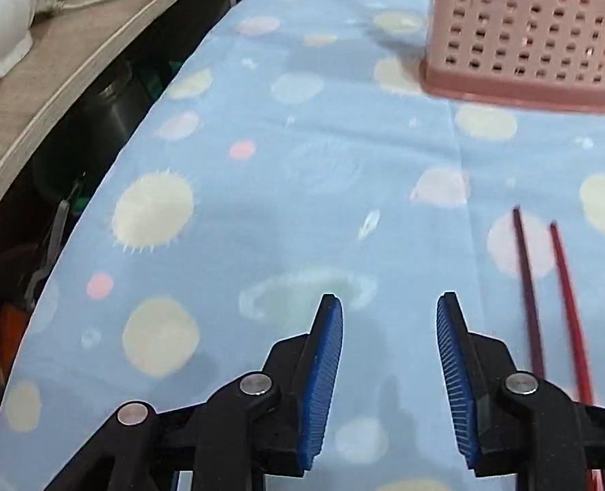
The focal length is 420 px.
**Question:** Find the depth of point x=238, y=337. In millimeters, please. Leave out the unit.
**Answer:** 219

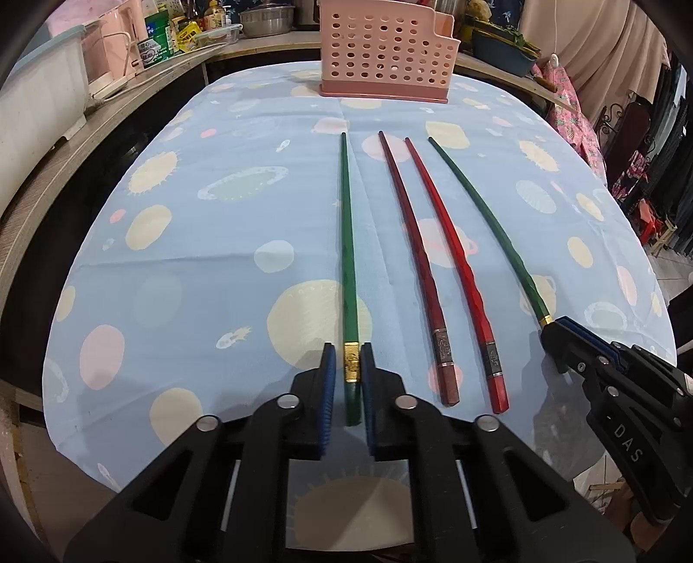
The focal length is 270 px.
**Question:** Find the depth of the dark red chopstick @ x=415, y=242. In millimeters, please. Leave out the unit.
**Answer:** 164

